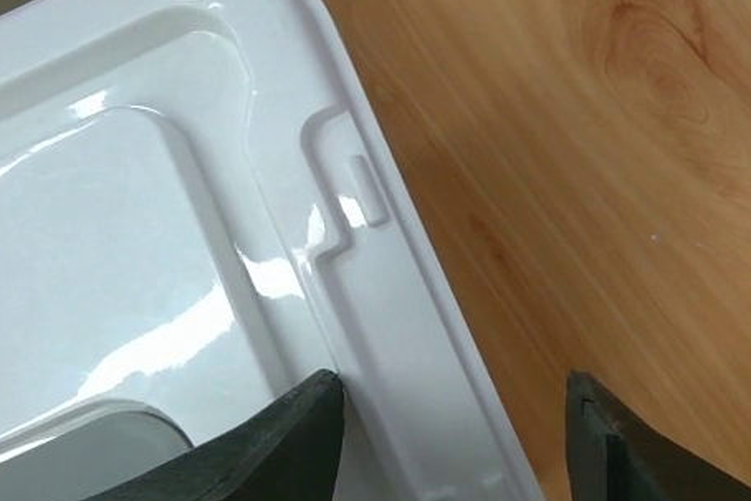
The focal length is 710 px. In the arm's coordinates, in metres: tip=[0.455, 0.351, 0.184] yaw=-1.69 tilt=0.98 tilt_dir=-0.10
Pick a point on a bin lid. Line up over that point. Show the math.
Bin lid: at (105, 233)
Going straight down, the gripper lands at: (452, 388)
Error right in the picture ≈ -0.076 m
Error up in the picture ≈ 0.033 m
Picture right, in the arm's axes = (cos(yaw), sin(yaw)) = (cos(-1.69), sin(-1.69)) = (-0.119, -0.993)
Picture up, in the arm's axes = (-sin(yaw), cos(yaw)) = (0.993, -0.119)
Move = error right × picture right + error up × picture up = -0.076 × (-0.119, -0.993) + 0.033 × (0.993, -0.119) = (0.042, 0.072) m
Target = tip + move = (0.455, 0.351) + (0.042, 0.072) = (0.497, 0.423) m
Distance to move = √(0.042² + 0.072²) = 0.083 m
Lined up before the move (within 0.02 m)? 0.083 ≥ 0.02, so no
